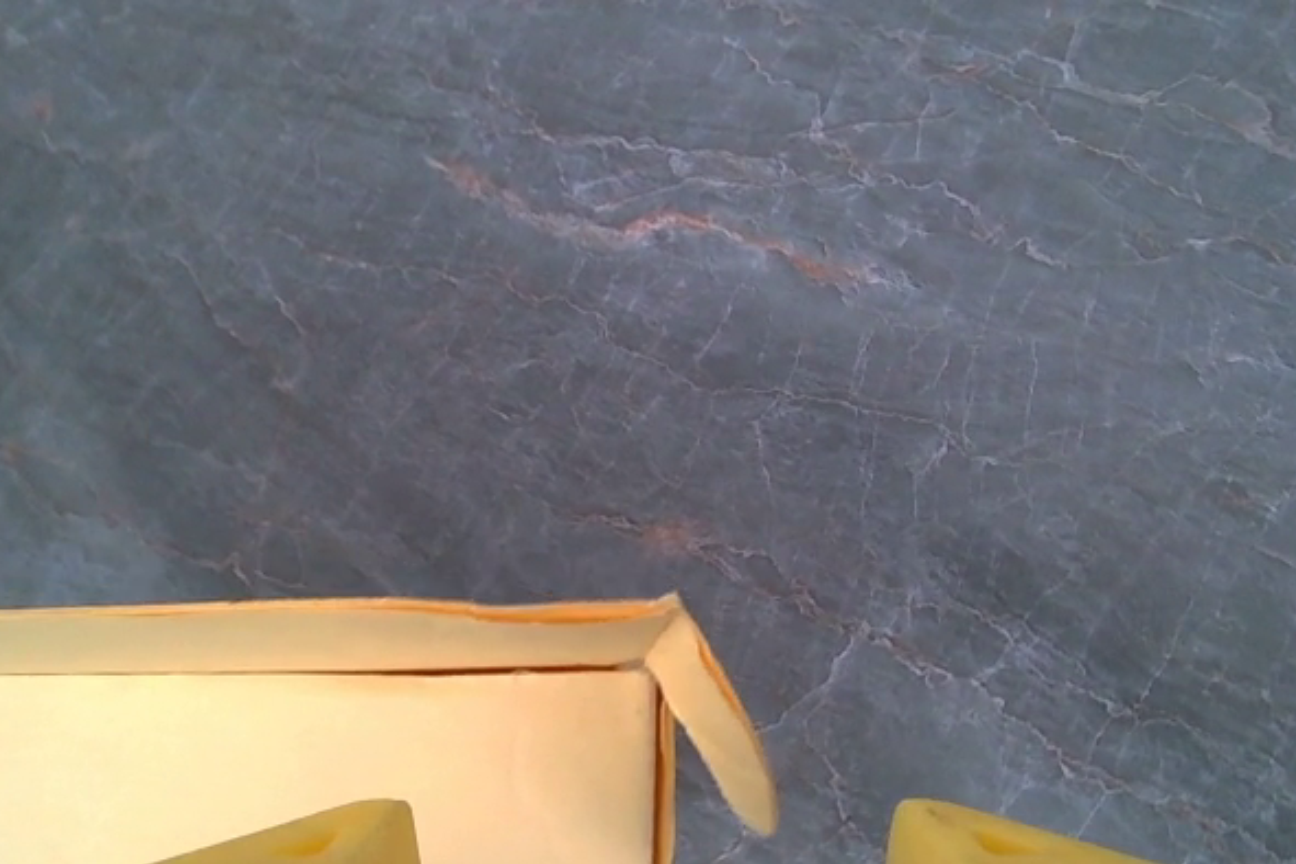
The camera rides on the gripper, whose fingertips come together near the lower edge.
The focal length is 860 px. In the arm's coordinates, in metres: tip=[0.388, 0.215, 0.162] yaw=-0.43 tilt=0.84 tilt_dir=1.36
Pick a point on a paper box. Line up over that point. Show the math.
Paper box: pixel (117, 740)
Spot straight below the gripper: (777, 843)
Gap right in the image ≈ -0.100 m
Gap up in the image ≈ 0.016 m
Image right, in the arm's axes = (cos(yaw), sin(yaw)) = (cos(-0.43), sin(-0.43)) = (0.909, -0.417)
Image up, in the arm's axes = (-sin(yaw), cos(yaw)) = (0.417, 0.909)
Move = gap right * image right + gap up * image up = -0.100 * (0.909, -0.417) + 0.016 * (0.417, 0.909) = (-0.084, 0.056) m
Target = tip + move = (0.388, 0.215) + (-0.084, 0.056) = (0.304, 0.271) m
Distance to move = sqrt((-0.084)^2 + 0.056^2) = 0.101 m
Lined up already (within 0.02 m)? 0.101 >= 0.02, so no
